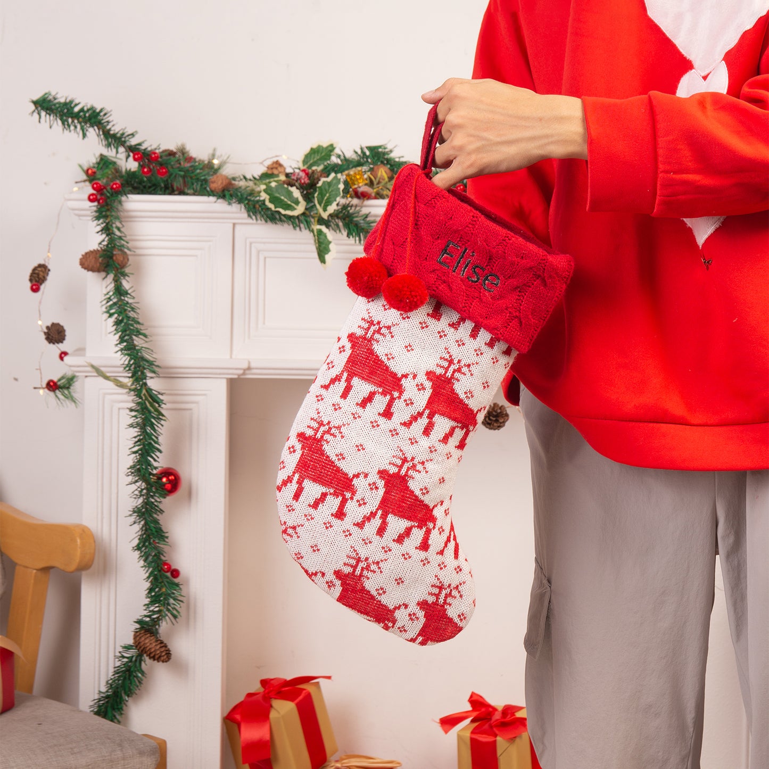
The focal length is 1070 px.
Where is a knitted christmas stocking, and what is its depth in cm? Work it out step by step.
Pixel: (411, 404)
Edges: (357, 612), (430, 124)
Apparent span = sqrt((430 - 357)^2 + (612 - 124)^2) = 493 px
Actual span: about 44.9 cm
Depth = focal length * actual span / apparent span = 1070 * 44.9 / 493 = 97.5 cm
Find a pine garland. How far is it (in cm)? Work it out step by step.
Pixel: (137, 336)
Edges: (100, 714), (211, 156)
Apparent span = sqrt((211 - 100)^2 + (714 - 156)^2) = 569 px
Actual span: about 77.7 cm
Depth = focal length * actual span / apparent span = 1070 * 77.7 / 569 = 146.1 cm
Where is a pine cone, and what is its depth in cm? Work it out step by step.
Pixel: (98, 261)
Edges: (80, 262), (127, 258)
Apparent span = sqrt((127 - 80)^2 + (262 - 258)^2) = 47 px
Actual span: about 6.4 cm
Depth = focal length * actual span / apparent span = 1070 * 6.4 / 47 = 145.7 cm
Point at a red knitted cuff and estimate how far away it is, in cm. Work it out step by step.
Pixel: (469, 257)
Edges: (388, 204), (551, 311)
Apparent span = sqrt((551 - 388)^2 + (311 - 204)^2) = 195 px
Actual span: about 17.4 cm
Depth = focal length * actual span / apparent span = 1070 * 17.4 / 195 = 95.5 cm
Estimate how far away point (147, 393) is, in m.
1.45
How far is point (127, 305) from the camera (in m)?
1.45
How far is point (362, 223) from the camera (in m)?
1.46
